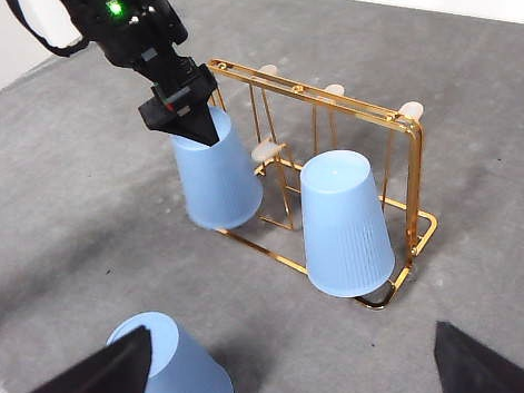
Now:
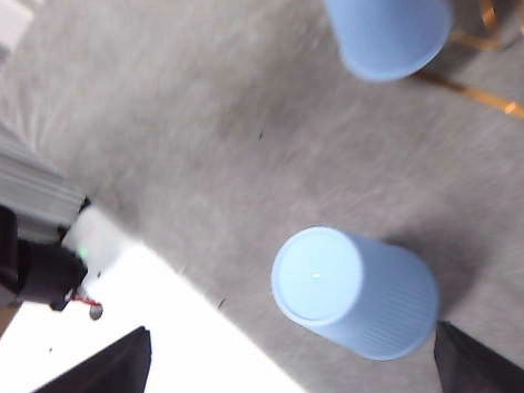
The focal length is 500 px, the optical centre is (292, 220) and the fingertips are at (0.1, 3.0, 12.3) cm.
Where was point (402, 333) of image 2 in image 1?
out of view
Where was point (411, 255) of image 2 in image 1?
[218, 365]
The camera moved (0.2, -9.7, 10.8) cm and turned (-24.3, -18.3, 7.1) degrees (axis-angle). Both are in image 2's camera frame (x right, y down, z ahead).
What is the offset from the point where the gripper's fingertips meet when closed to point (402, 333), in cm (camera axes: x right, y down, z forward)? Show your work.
Same point in image 1: out of view, so can't triangulate
Depth ~ 32.1 cm
Right of the camera = (x - centre x) * depth / focal length = (402 - 292) * 32.1 / 500 = 7.1 cm
Down from the camera = (y - centre y) * depth / focal length = (333 - 220) * 32.1 / 500 = 7.3 cm
From the fingertips = (right, down, depth) - fingertips = (7.1, 7.3, 32.1) - (0.1, 3.0, 12.3) = (7.0, 4.3, 19.8) cm
Would closing now pinch that exact spot? no
